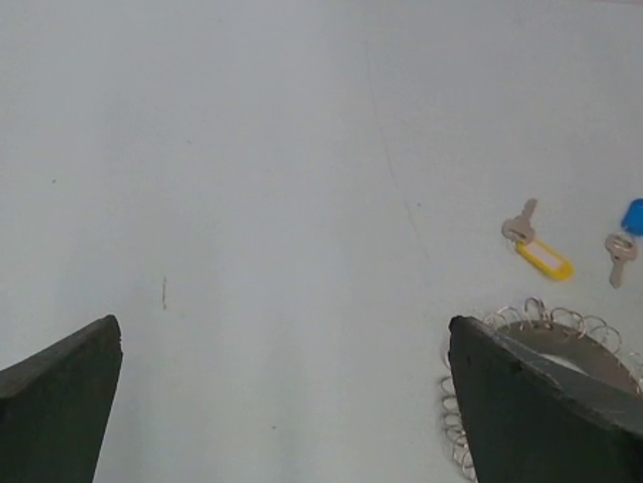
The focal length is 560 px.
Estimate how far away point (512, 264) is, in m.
0.456
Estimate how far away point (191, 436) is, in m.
0.363
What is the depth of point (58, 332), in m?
0.388
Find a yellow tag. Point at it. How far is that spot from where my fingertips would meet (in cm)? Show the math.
Where the fingertips would meet: pixel (281, 332), depth ~ 14.9 cm
Yellow tag: pixel (541, 257), depth ~ 45.5 cm
Ahead = object depth - fingertip depth = 45.5 - 14.9 = 30.6 cm
Right of the fingertips ~ 20.7 cm
Down from the fingertips ~ -2.4 cm
Distance = sqrt(ahead**2 + right**2 + down**2) = sqrt(30.6**2 + 20.7**2 + (-2.4)**2) = 37.0 cm
